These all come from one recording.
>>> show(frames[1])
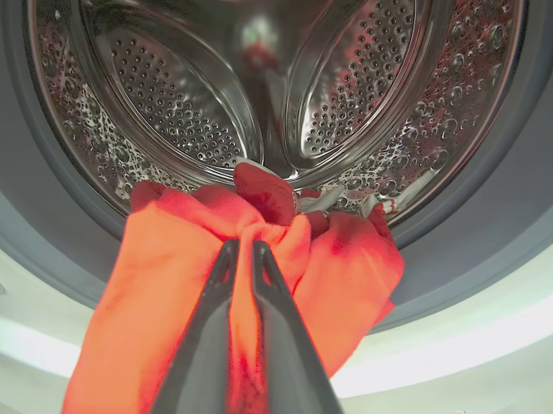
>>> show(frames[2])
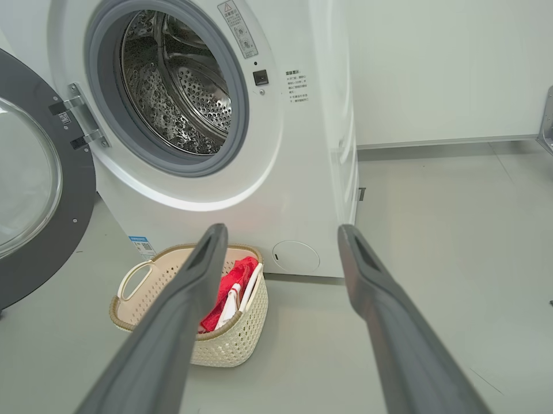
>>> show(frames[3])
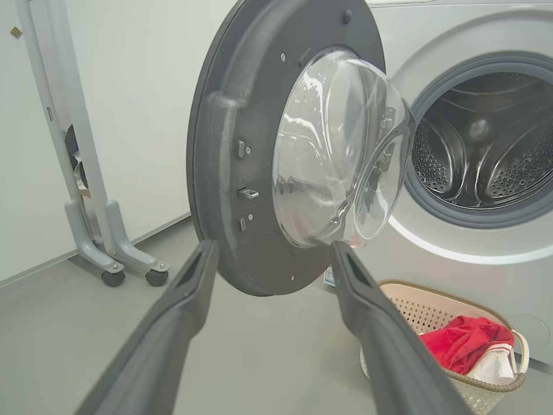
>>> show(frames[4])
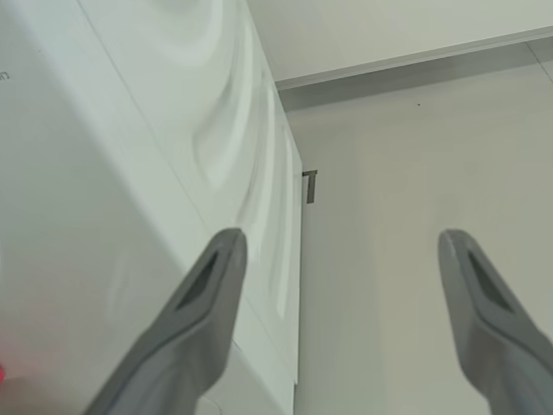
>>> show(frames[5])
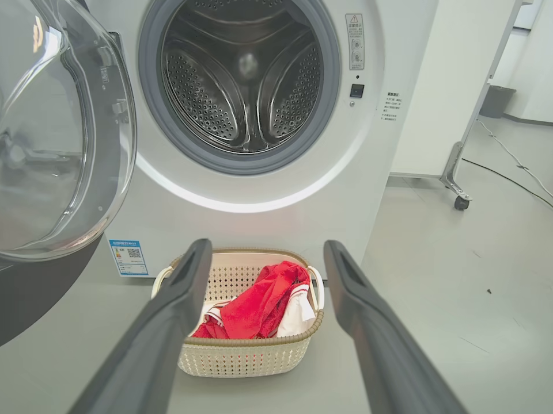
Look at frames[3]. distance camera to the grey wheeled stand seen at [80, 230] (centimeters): 93
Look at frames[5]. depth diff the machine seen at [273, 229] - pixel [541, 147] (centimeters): -133
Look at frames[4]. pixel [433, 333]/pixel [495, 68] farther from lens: pixel [495, 68]
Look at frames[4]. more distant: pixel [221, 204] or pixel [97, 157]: pixel [221, 204]
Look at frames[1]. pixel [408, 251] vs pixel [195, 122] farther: pixel [195, 122]
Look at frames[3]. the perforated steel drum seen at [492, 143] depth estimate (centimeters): 75
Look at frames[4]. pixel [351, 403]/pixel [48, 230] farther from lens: pixel [351, 403]
